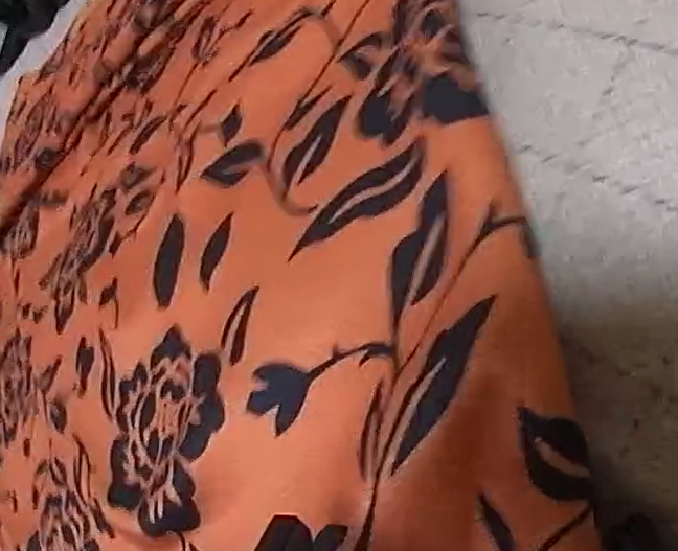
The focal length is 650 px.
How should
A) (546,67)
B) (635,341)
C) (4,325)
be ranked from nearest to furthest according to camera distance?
(635,341) < (546,67) < (4,325)

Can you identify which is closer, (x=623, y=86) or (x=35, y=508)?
(x=623, y=86)

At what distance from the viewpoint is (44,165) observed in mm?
435

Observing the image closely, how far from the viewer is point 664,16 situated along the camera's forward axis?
4.88 inches

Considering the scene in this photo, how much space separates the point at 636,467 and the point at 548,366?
2.7 centimetres

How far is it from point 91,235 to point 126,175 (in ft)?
0.118

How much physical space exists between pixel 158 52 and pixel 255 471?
0.272m

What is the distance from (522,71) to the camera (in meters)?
0.149

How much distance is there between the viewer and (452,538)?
0.121 metres

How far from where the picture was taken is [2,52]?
855 millimetres

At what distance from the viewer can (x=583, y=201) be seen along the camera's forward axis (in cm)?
12.7

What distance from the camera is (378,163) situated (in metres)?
0.165

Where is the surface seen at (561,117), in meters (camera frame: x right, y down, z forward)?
(0.049, -0.037, 0.137)

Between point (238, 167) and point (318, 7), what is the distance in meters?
0.065

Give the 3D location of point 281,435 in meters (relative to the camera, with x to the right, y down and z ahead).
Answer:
(-0.016, 0.042, 0.167)

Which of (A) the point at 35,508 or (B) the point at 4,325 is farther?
(B) the point at 4,325

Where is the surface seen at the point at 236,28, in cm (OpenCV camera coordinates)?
(-5.0, -11.3, 27.6)

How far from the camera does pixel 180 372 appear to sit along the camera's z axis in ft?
0.700

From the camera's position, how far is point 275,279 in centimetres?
18.5

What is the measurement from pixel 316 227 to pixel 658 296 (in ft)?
0.315

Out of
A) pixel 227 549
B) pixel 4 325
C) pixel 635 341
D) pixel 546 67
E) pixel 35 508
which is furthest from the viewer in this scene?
pixel 4 325

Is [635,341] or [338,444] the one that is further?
[338,444]

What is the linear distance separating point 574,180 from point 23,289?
37.4 cm
